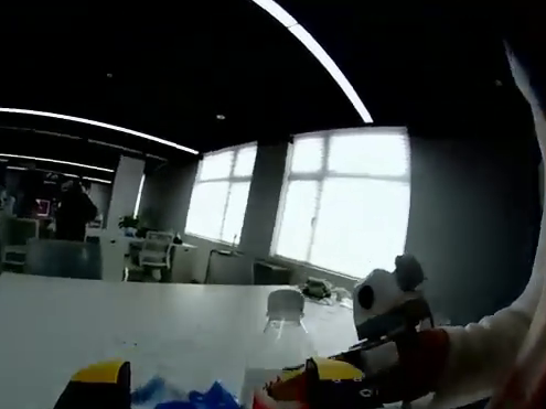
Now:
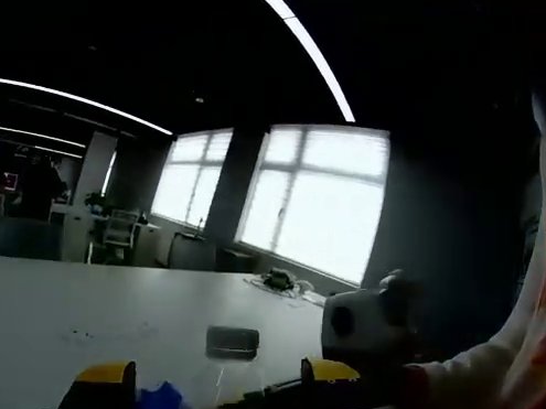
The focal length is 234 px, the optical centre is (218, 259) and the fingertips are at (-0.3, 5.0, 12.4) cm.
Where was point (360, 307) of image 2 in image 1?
[378, 281]
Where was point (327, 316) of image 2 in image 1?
[355, 298]
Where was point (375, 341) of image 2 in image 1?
[392, 306]
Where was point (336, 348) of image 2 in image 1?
[365, 322]
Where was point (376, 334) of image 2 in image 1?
[393, 300]
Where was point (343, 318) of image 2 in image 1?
[366, 292]
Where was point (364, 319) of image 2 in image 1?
[382, 288]
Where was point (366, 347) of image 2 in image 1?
[385, 312]
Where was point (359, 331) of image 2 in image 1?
[379, 299]
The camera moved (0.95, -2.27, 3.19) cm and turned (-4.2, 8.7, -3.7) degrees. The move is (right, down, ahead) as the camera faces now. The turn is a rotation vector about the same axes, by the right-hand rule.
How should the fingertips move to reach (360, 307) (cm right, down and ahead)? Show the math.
In image 1: (378, 281)
Lens distortion: noticeable, but triangulation still works here
With the camera's turn undone = (378, 281) rotated by (4.2, -8.7, 3.7) degrees = (329, 271)
Parallax in y = 271 − 307 = -36 px
Pixels from centre = 271 − 259 = 12 px
Depth = (focal length × move down − pixels from centre × move ahead) ÷ parallax = (234 × (-2.27) − 12 × 3.19) ÷ (-36) = (-531.18 − 38.28) ÷ (-36) = -569.46 ÷ (-36) = 15.8 cm
Right of the camera ≈ 11.2 cm
Down from the camera ≈ 3.7 cm
Offset = (right, down, depth) − fingertips = (11.2, 3.7, 15.8) − (-0.3, 5.0, 12.4) = (11.5, -1.3, 3.4) cm
If I closed now, would that point be between the fingertips? no
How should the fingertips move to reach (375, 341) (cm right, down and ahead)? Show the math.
In image 1: (392, 306)
Lens distortion: noticeable, but triangulation still works here
With the camera's turn undone = (392, 306) rotated by (4.2, -8.7, 3.7) degrees = (338, 294)
Parallax in y = 294 − 341 = -47 px
Pixels from centre = 294 − 259 = 35 px
Depth = (focal length × move down − pixels from centre × move ahead) ÷ parallax = (234 × (-2.27) − 35 × 3.19) ÷ (-47) = (-531.18 − 111.65) ÷ (-47) = -642.83 ÷ (-47) = 13.7 cm
Right of the camera ≈ 11.7 cm
Down from the camera ≈ 6.0 cm
Offset = (right, down, depth) − fingertips = (11.7, 6.0, 13.7) − (-0.3, 5.0, 12.4) = (12.0, 1.0, 1.3) cm
If I closed now, would that point be between the fingertips? no
